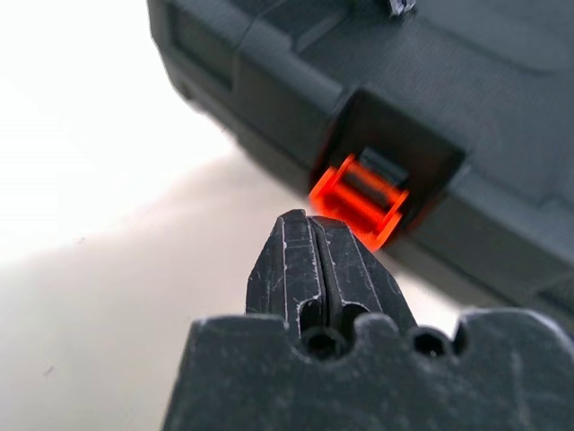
**Give me the range from the camera to the spot at pixel 283,408.**
4.2 centimeters.

**Please verify whether the lens is less than 6 centimeters from the spot at pixel 467,188.**
No.

**What is the depth value of the spot at pixel 259,57?**
10.4 centimeters.

**What's the camera depth reading for the spot at pixel 468,157?**
8.9 centimeters.

**What is the depth value of the spot at pixel 397,116?**
9.4 centimeters.

**Tell me the distance from the viewpoint to the spot at pixel 417,246.**
11.0 centimeters.

